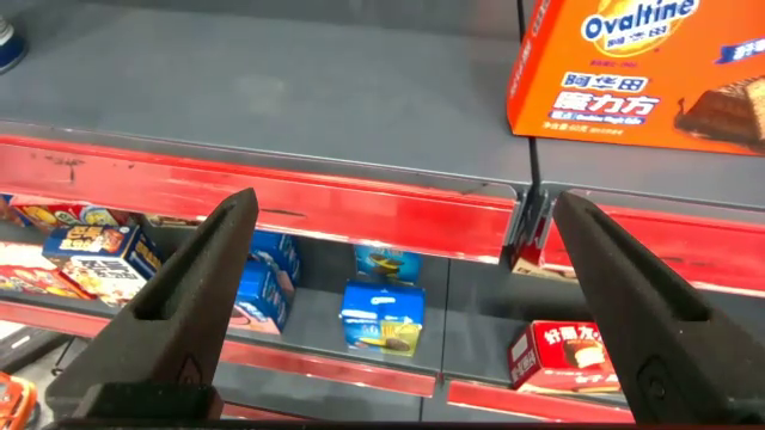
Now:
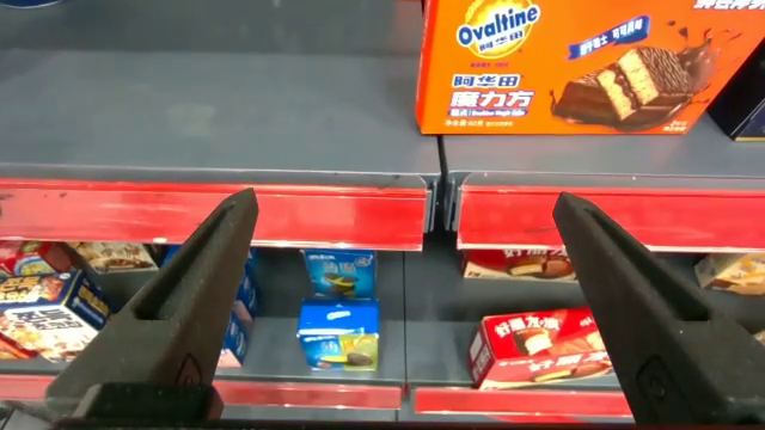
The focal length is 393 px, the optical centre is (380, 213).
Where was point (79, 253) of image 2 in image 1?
hidden
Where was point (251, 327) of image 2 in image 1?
[293, 298]
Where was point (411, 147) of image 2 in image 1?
[498, 148]
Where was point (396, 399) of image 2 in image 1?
[428, 387]
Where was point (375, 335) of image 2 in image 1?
[419, 325]
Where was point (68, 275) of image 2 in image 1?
[127, 229]
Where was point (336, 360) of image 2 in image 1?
[374, 342]
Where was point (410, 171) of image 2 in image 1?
[499, 177]
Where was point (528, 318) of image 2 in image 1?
[582, 328]
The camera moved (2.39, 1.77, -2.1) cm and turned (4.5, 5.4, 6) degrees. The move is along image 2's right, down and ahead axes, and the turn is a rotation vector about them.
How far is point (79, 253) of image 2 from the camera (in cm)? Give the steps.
Same point in image 1: hidden, so can't triangulate
Estimated depth ≈ 63.8 cm
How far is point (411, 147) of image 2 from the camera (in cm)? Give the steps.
Same point in image 1: (498, 148)
Lens distortion: small
With the camera's turn undone = (498, 148) rotated by (-4.5, -5.4, -6) degrees = (452, 171)
Parallax in x = 452 − 411 = 41 px
Pixels from centre = 452 − 380 = 72 px
Depth = (focal length × move right − pixels from centre × move ahead) / parallax = (393 × 2.39 − 72 × (-2.1)) / 41 = (939.27 − (-151.2)) / 41 = 1090.47 / 41 = 26.6 cm
